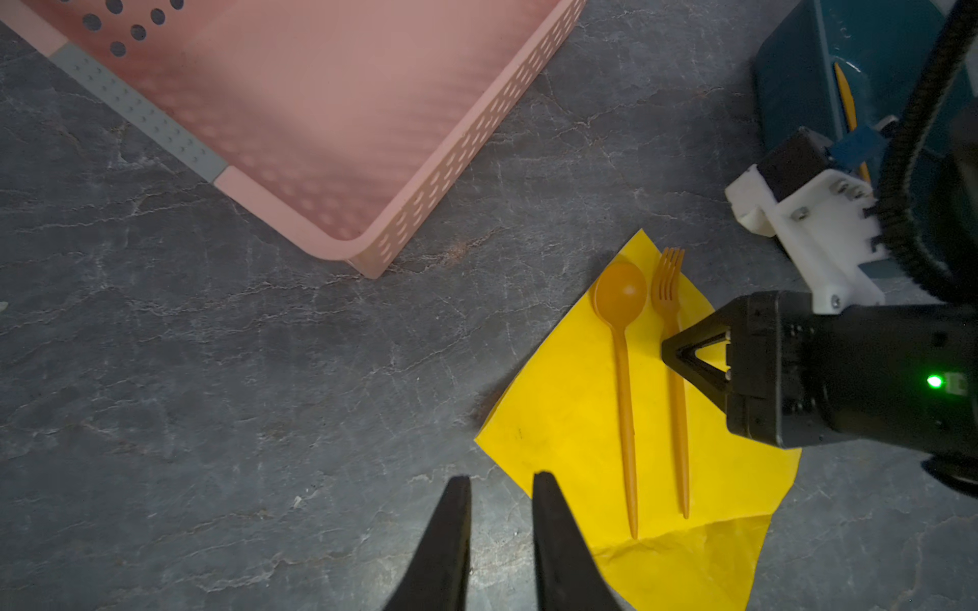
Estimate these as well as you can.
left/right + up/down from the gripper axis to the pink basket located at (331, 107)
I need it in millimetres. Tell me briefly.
Correction is 113 millimeters left and 93 millimeters up.
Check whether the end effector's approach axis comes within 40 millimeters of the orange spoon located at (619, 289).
nope
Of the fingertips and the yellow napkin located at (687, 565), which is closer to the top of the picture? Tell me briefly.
The fingertips are nearer the top of the picture than the yellow napkin located at (687, 565).
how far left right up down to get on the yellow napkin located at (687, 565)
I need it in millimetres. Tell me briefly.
You'd go 130 millimeters right and 163 millimeters down.
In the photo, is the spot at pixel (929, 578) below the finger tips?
Yep.
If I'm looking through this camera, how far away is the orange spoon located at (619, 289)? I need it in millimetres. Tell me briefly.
Looks like 249 millimeters.
